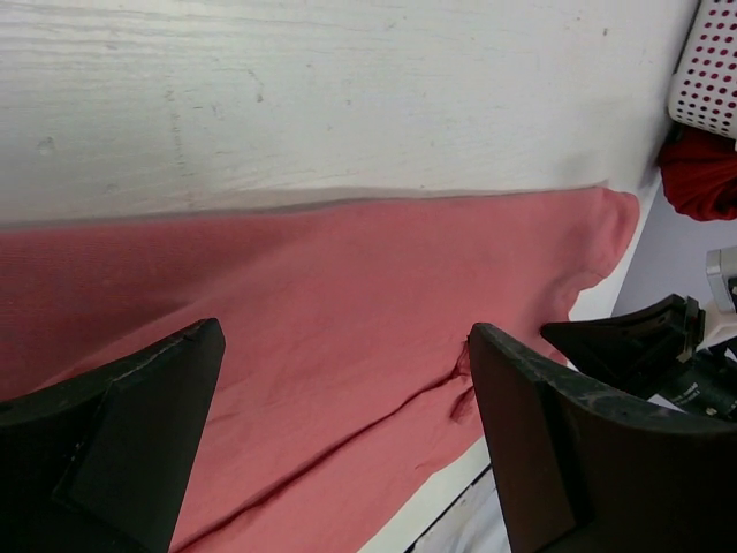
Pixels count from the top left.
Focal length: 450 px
What's the spatial distance between the spot at pixel column 670, row 67 and the spot at pixel column 640, row 235? Answer in cm. Format: JSON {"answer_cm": 33.6}
How far is the spot at pixel column 121, row 414 to the spot at pixel column 88, row 258? Answer in cm. Format: JSON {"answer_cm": 6.4}
Where along the depth axis is the spot at pixel column 670, row 67, counting from the camera? Answer in cm. Format: JSON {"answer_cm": 49.6}
Tell me by how much the spot at pixel column 340, row 372 is farther from the camera than the spot at pixel column 121, row 414. Answer in cm. Format: JSON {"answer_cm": 16.3}
From the spot at pixel column 340, row 372, how far is the spot at pixel column 222, row 453? Answer in cm. Format: JSON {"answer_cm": 7.4}
Looking at this photo, what's the depth of the spot at pixel column 88, row 258? Answer in cm. Format: JSON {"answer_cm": 13.3}
What's the distance to the spot at pixel column 222, row 453 from the camera position? Answer in cm. Format: JSON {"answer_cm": 20.9}
Which one is closer up, the spot at pixel column 583, row 209 or the spot at pixel column 640, row 235? Format: JSON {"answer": "spot at pixel column 583, row 209"}
